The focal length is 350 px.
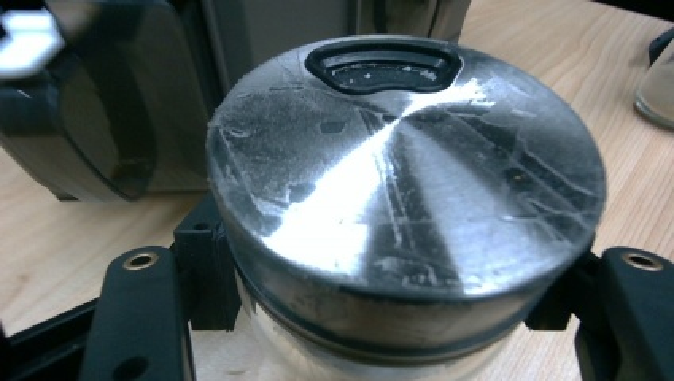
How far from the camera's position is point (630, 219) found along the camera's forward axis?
0.603 feet

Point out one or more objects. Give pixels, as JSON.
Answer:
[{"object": "steel-lidded jar", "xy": [406, 197]}]

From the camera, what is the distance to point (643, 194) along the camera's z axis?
19.7cm

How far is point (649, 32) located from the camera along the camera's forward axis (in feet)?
1.138

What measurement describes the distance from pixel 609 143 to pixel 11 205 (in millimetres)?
362

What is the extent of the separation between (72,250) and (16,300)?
0.095 ft

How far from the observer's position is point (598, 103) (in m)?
0.256

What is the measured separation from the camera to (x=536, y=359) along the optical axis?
137 millimetres

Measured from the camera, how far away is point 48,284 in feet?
0.530

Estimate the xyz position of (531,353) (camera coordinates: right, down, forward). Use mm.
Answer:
(78, 65, 138)

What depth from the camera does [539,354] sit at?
138mm

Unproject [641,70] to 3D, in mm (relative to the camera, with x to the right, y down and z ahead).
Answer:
(260, -103, 293)

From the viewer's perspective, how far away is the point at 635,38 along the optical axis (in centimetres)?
33.5
